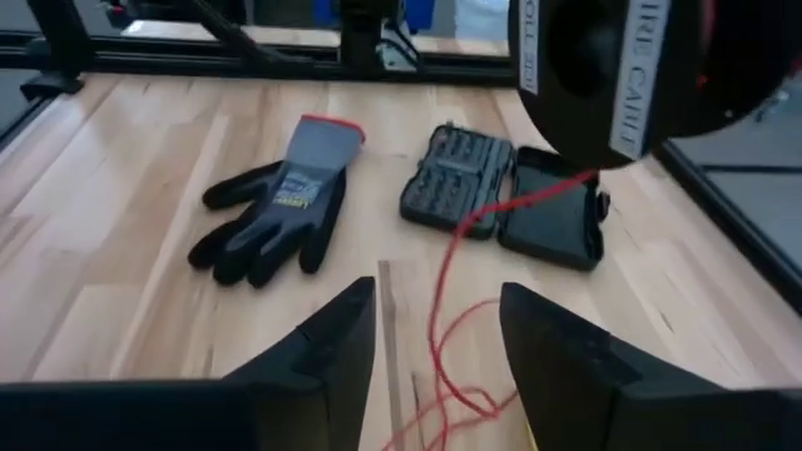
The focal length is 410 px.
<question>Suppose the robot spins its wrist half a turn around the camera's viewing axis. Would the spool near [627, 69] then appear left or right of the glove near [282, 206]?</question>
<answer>left</answer>
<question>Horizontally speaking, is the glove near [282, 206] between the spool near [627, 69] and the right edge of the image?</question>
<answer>no</answer>
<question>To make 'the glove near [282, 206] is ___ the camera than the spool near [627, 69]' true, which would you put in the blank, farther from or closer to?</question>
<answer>farther from</answer>
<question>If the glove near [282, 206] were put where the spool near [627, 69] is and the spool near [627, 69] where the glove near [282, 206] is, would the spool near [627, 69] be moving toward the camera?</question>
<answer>no</answer>
